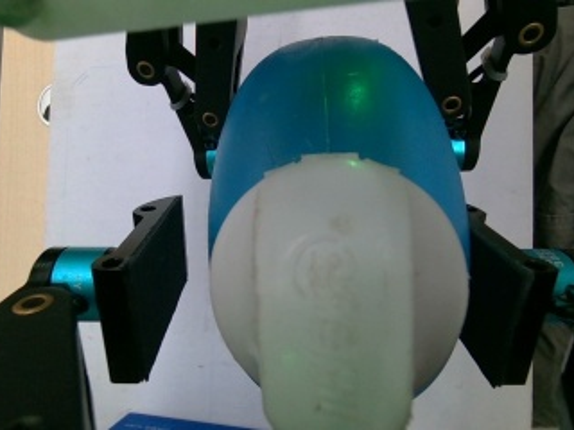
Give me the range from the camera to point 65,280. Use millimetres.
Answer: 75 millimetres
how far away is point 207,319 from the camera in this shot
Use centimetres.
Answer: 39.3 centimetres
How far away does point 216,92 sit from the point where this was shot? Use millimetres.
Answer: 127 millimetres
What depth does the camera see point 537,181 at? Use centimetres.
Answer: 41.3 centimetres
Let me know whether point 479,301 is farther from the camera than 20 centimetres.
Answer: nope
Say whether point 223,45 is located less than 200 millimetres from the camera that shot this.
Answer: yep
